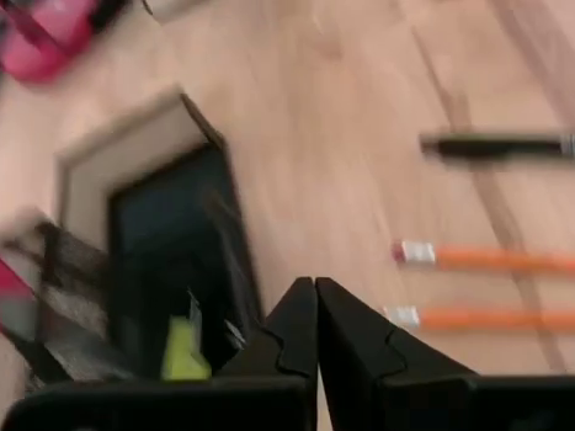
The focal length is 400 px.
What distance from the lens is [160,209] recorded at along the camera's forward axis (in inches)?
10.85

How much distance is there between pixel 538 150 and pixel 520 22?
0.092 metres

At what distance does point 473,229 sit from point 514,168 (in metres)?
0.038

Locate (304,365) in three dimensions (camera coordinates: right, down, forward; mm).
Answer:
(3, 23, 62)

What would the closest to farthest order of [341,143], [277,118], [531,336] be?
[531,336], [341,143], [277,118]

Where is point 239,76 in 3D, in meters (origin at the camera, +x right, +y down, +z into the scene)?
(-0.039, -0.110, 0.318)

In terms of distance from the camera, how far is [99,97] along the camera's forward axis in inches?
15.24

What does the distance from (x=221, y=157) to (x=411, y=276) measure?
0.153 metres

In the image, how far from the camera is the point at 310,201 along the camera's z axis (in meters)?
0.237

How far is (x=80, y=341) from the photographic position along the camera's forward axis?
0.633ft

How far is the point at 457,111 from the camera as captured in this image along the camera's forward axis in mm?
228

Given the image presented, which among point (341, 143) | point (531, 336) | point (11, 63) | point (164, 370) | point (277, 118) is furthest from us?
point (11, 63)

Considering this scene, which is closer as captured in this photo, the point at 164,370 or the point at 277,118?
the point at 164,370

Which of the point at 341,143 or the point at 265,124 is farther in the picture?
the point at 265,124

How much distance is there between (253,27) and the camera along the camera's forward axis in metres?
0.341

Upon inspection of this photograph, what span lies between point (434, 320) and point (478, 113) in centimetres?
11.8

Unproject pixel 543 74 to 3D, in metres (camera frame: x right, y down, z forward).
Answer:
(0.137, -0.075, 0.218)

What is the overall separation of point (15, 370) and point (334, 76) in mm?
298

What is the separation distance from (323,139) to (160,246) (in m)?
0.126

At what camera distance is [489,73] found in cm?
23.1

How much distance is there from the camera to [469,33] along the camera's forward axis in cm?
25.0

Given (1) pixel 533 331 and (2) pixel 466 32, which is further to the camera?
(2) pixel 466 32

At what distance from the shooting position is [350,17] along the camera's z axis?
0.300m
